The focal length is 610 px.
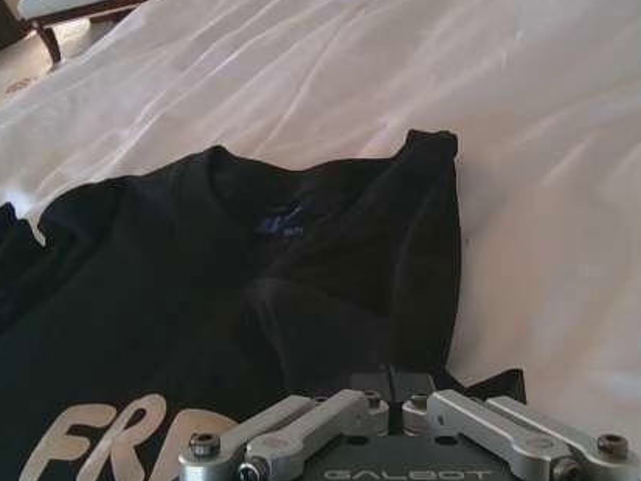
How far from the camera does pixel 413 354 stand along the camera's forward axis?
0.894ft

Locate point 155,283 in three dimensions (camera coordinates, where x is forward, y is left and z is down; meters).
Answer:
(0.382, 0.101, 0.027)

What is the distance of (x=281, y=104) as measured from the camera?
0.527m

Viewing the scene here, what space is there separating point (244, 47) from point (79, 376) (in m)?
0.442

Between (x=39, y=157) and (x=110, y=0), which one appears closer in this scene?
(x=39, y=157)

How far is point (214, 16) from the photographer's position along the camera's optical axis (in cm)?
85.1

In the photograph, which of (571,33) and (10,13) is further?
(10,13)

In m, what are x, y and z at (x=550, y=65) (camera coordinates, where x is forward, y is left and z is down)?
(0.439, -0.170, -0.129)

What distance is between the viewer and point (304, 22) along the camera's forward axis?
0.681m

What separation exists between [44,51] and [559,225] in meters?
4.408

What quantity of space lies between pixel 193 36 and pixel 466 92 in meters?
0.465

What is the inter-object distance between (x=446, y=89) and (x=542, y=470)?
0.376 m

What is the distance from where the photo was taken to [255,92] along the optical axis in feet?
1.866

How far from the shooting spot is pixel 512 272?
301mm

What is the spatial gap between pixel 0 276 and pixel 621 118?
1.348ft

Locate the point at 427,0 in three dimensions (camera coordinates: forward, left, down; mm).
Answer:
(619, -111, -247)

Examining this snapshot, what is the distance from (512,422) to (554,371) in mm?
118

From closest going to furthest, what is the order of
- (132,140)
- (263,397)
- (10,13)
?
1. (263,397)
2. (132,140)
3. (10,13)

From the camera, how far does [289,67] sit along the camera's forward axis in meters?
0.585

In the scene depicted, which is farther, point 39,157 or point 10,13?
point 10,13

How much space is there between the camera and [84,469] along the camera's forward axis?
29.5cm

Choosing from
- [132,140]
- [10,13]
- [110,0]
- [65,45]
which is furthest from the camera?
[10,13]

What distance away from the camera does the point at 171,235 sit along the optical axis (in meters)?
0.410
